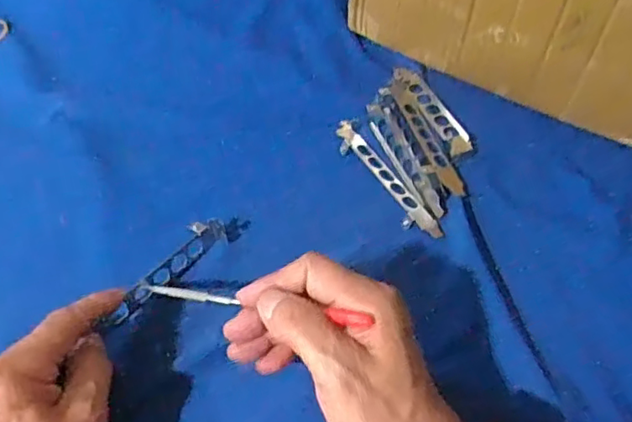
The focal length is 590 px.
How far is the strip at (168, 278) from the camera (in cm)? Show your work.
Edges: (102, 324), (232, 222)
Actual size ≈ 11.1 cm
Apparent size = √((232 - 102)² + (324 - 222)²) = 165 px
Distance = focal length · actual size / apparent size = 590 · 11.1 / 165 = 39.7 cm
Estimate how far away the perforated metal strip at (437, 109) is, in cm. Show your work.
Edges: (401, 67), (467, 154)
Actual size ≈ 9.2 cm
Apparent size = √((467 - 401)² + (154 - 67)²) = 109 px
Distance = focal length · actual size / apparent size = 590 · 9.2 / 109 = 49.8 cm
